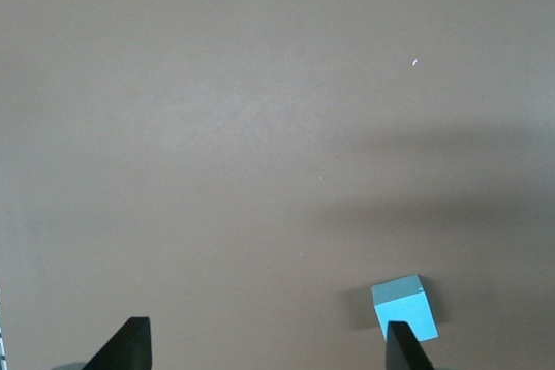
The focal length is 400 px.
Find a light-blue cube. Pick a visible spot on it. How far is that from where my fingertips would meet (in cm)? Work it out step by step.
Where the fingertips would meet: at (269, 341), depth ≈ 16.4 cm
Light-blue cube: at (400, 299), depth ≈ 47.4 cm
Forward = object depth - fingertip depth = 47.4 - 16.4 = 31.0 cm
Right of the fingertips ≈ 13.6 cm
Down from the fingertips ≈ 6.7 cm
Total distance = √(forward² + right² + down²) = √(31.0² + 13.6² + 6.7²) = 34.5 cm
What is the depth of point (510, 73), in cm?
47.2
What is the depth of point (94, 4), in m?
0.527
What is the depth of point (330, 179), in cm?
52.1
